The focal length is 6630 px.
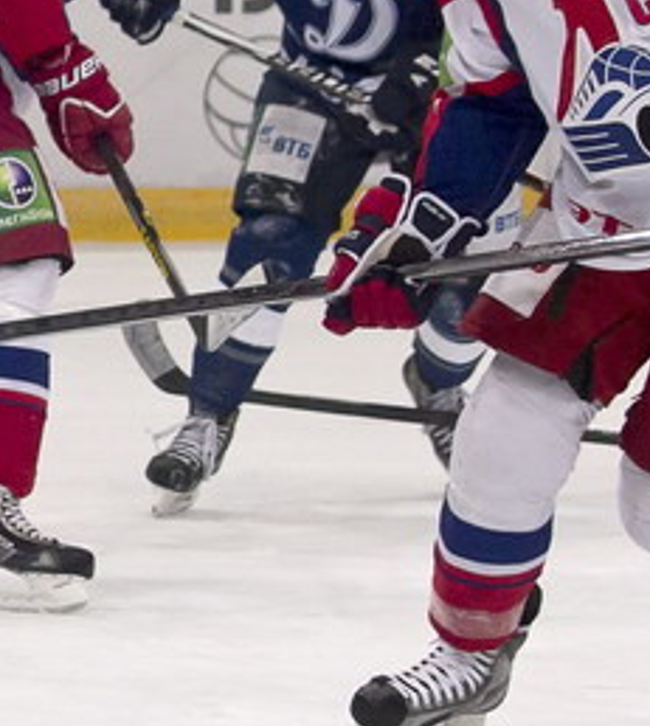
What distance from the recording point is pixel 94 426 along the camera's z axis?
10.2 m

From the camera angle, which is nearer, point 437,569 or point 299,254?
point 437,569

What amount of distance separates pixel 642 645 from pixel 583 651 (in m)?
0.09

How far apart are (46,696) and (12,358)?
3.34 feet

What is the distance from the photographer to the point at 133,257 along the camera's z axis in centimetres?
1390

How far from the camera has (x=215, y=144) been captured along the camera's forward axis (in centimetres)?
1427

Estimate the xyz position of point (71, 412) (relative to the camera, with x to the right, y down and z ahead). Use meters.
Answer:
(-0.40, 0.08, 10.46)

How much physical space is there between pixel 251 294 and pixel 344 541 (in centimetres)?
188

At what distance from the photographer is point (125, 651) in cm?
705

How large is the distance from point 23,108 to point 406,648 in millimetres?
1208

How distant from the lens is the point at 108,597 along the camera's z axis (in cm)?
768

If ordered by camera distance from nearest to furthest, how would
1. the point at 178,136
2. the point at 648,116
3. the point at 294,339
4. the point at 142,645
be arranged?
1. the point at 648,116
2. the point at 142,645
3. the point at 294,339
4. the point at 178,136

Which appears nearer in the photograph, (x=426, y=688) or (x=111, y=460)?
(x=426, y=688)

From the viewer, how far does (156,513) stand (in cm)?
882

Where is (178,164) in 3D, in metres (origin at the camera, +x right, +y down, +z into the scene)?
(-0.31, -0.43, 14.25)

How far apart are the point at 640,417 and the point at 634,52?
336 mm

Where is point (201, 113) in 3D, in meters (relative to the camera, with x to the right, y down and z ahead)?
(-0.27, -0.53, 14.23)

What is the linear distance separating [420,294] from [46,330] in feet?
3.22

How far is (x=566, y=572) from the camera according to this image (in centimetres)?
794

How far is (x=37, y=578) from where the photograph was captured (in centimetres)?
748

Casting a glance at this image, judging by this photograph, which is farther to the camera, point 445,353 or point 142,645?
point 445,353

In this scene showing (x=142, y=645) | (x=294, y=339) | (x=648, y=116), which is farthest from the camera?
(x=294, y=339)

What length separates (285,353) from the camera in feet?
37.9
